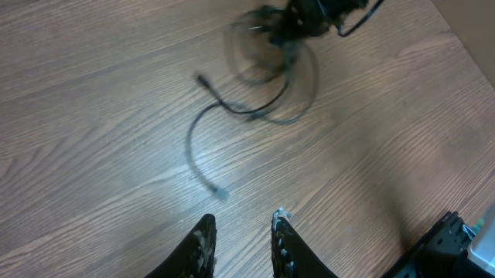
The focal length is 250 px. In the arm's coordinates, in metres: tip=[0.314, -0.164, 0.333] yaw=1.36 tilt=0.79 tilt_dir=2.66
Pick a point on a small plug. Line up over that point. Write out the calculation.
Small plug: pixel (220, 192)
Going straight down, the gripper lands at: (190, 218)
Offset right in the picture ≈ 0.048 m
Offset up in the picture ≈ 0.044 m
Picture right, in the arm's axes = (cos(yaw), sin(yaw)) = (cos(1.36), sin(1.36)) = (0.209, 0.978)
Picture up, in the arm's axes = (-sin(yaw), cos(yaw)) = (-0.978, 0.209)
Move = offset right · picture right + offset up · picture up = 0.048 · (0.209, 0.978) + 0.044 · (-0.978, 0.209) = (-0.033, 0.056) m
New position = tip + move = (0.314, -0.164) + (-0.033, 0.056) = (0.281, -0.108) m
Distance to move = √((-0.033)² + 0.056²) = 0.065 m
Lined up already (within 0.02 m)? 0.065 ≥ 0.02, so no
